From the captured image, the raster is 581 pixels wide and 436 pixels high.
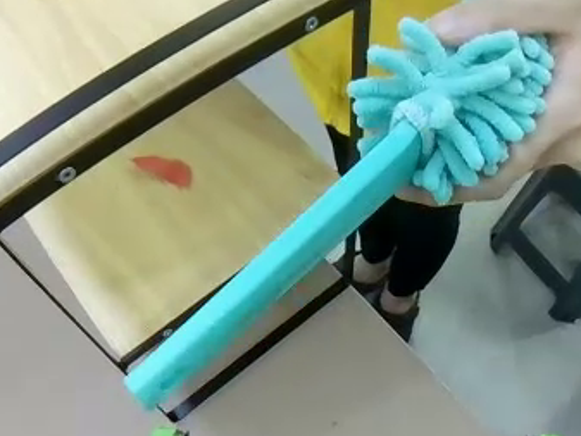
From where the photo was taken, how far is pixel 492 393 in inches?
52.98

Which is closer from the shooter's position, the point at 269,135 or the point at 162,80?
the point at 162,80

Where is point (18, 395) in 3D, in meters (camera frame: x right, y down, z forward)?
(-0.259, 0.163, 0.532)

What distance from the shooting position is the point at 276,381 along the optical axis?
1.733ft

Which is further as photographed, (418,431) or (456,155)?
(418,431)

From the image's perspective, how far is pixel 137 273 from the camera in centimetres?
40.9

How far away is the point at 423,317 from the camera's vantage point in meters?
1.449

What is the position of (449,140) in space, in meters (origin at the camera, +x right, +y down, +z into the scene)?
(0.056, -0.028, 0.217)

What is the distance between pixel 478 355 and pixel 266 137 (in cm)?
111.1

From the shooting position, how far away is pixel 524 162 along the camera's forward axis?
0.748 feet

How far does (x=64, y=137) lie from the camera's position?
237 mm

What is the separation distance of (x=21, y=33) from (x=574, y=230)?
4.756 ft

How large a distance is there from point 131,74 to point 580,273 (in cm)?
128.1

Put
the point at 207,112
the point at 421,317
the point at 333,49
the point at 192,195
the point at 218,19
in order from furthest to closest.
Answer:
the point at 421,317 → the point at 333,49 → the point at 207,112 → the point at 192,195 → the point at 218,19

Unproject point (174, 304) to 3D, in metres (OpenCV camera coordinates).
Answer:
(-0.075, 0.055, 0.396)

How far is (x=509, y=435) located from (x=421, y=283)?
1.367 ft

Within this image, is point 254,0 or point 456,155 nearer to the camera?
point 456,155

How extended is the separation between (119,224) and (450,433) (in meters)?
0.320

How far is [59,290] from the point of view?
586 mm

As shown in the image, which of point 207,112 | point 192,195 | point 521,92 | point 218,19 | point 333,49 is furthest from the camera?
point 333,49

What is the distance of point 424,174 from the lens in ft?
0.730

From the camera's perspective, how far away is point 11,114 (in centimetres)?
25.0

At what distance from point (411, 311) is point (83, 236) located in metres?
1.078
